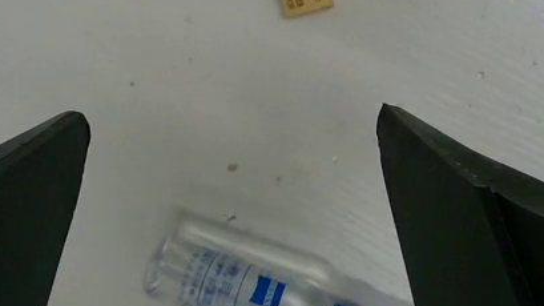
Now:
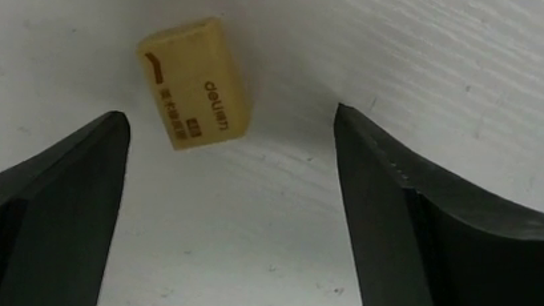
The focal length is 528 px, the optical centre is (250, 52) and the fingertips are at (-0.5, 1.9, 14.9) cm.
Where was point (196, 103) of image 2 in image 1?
out of view
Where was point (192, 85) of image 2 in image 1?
out of view
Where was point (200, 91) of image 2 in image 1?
out of view
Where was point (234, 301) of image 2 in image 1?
[314, 154]
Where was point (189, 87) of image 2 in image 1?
out of view
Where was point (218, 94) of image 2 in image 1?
out of view
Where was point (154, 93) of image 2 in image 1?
out of view
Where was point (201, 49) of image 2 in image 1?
out of view
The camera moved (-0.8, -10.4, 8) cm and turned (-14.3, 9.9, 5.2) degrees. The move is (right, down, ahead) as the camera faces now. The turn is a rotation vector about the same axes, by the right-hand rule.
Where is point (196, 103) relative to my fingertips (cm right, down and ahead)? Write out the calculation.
Match in image 1: out of view, so can't triangulate
Depth: about 14.6 cm
Right of the camera = (x - centre x) * depth / focal length = (196 - 250) * 14.6 / 528 = -1.5 cm
Down from the camera = (y - centre y) * depth / focal length = (103 - 52) * 14.6 / 528 = 1.4 cm
Offset = (right, down, depth) - fingertips = (-1.5, 1.4, 14.6) - (-0.5, 1.9, 14.9) = (-1.0, -0.5, -0.3) cm
If I closed now, would that point be between the fingertips? yes
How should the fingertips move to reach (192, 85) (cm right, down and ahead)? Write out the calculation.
Match in image 1: out of view, so can't triangulate
Depth: about 14.5 cm
Right of the camera = (x - centre x) * depth / focal length = (192 - 250) * 14.5 / 528 = -1.6 cm
Down from the camera = (y - centre y) * depth / focal length = (85 - 52) * 14.5 / 528 = 0.9 cm
Offset = (right, down, depth) - fingertips = (-1.6, 0.9, 14.5) - (-0.5, 1.9, 14.9) = (-1.1, -1.0, -0.4) cm
If I closed now, would that point be between the fingertips? maybe
